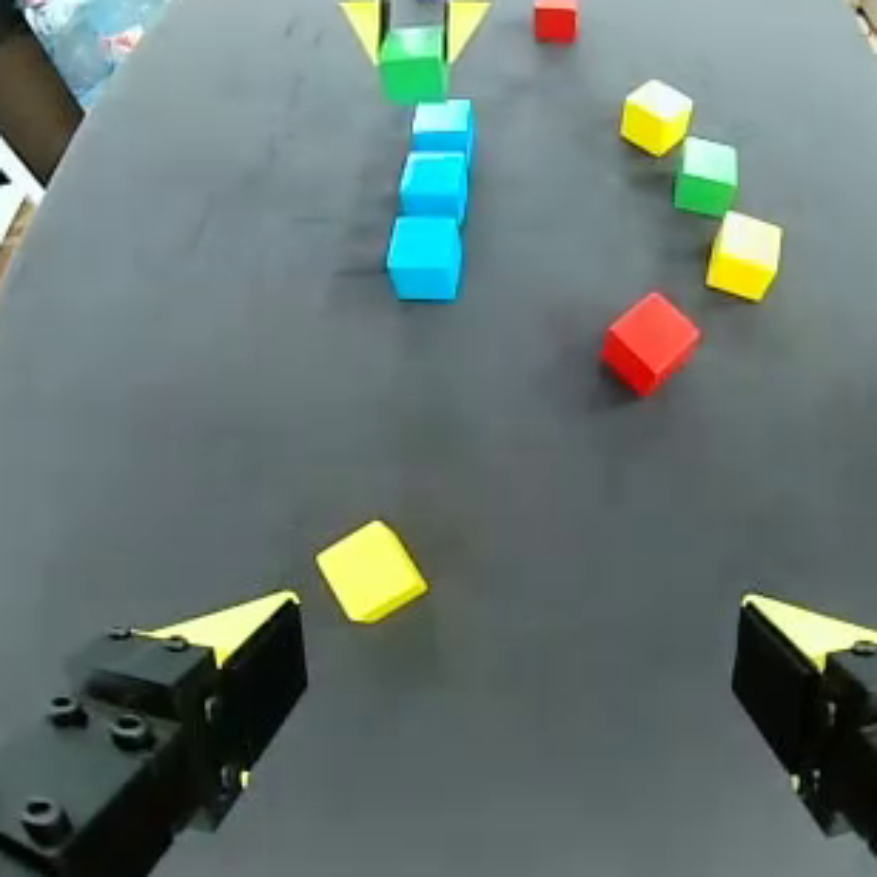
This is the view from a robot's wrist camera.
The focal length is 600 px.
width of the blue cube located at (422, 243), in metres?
around 0.035 m
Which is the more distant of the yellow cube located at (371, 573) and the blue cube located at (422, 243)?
the blue cube
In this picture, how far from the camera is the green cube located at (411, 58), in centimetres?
around 25.1 cm
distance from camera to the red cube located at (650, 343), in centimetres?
around 25.8 cm
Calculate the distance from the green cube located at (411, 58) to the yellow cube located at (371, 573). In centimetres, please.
around 23.0 cm
